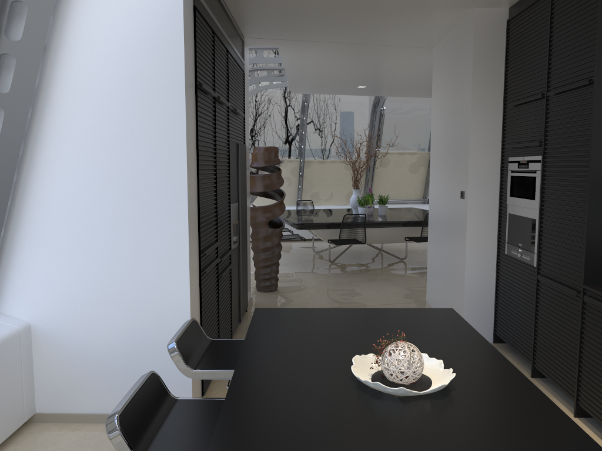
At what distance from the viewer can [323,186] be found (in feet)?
37.6

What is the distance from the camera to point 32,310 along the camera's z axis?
3.16 metres

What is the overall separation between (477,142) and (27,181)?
3468 millimetres

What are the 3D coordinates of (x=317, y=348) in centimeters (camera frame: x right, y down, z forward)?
(6, 49, 206)

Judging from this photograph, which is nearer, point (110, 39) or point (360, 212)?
point (110, 39)

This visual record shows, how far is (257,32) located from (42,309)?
3339 mm

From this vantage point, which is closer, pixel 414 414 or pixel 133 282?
pixel 414 414

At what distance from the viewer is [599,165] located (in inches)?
122

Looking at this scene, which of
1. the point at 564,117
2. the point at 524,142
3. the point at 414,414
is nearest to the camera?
the point at 414,414

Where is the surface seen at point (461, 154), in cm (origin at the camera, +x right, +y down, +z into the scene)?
(146, -65, 473)

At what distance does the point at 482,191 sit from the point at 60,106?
11.0 ft

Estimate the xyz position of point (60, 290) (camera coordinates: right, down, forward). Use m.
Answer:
(-1.45, 0.39, 3.14)

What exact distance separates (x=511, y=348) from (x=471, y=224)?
113 centimetres

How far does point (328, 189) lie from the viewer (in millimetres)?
11527

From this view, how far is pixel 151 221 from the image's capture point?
308 cm

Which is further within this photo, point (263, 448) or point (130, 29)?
point (130, 29)

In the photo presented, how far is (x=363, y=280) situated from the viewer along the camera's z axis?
729 cm

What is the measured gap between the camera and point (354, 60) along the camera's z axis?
654 centimetres

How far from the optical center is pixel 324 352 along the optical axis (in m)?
2.02

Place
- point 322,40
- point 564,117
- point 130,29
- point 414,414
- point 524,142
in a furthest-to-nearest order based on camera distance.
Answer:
1. point 322,40
2. point 524,142
3. point 564,117
4. point 130,29
5. point 414,414

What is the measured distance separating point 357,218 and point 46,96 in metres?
5.82

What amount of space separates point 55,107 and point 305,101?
795cm

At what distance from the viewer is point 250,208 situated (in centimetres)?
643
